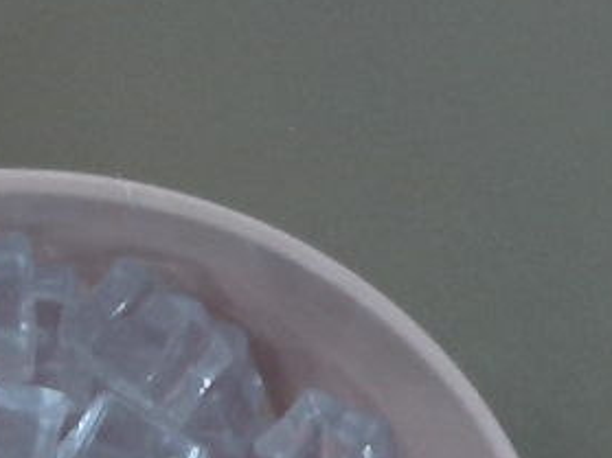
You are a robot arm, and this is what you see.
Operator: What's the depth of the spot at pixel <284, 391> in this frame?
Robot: 9 in, roughly.
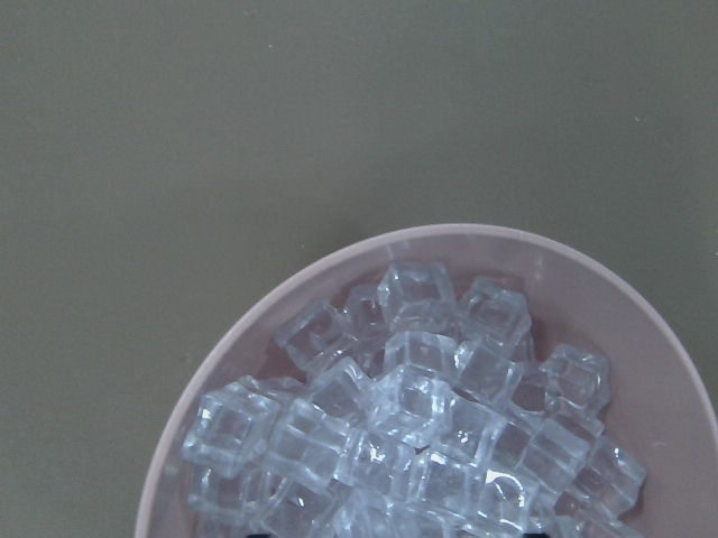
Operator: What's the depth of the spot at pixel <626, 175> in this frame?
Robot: 12 in, roughly.
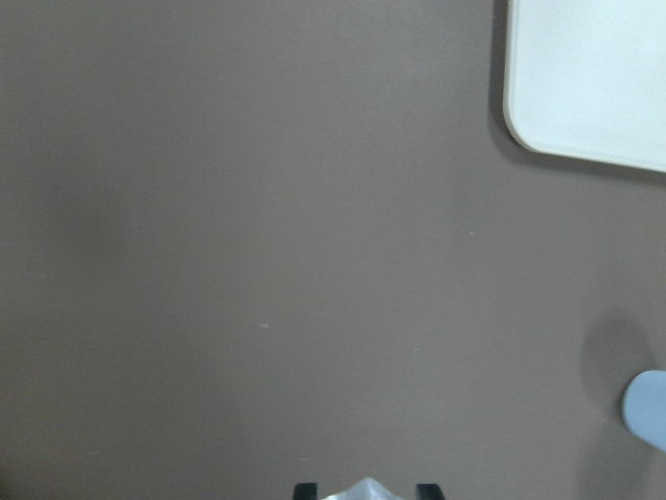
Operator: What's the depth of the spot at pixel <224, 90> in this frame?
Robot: 12 in, roughly.
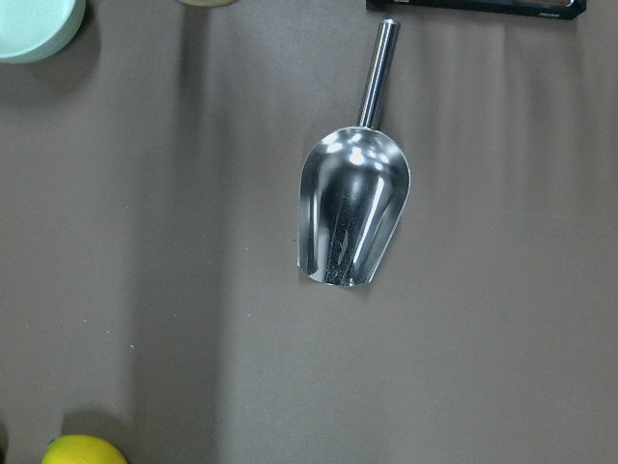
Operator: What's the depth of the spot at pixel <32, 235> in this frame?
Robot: 17 in, roughly.
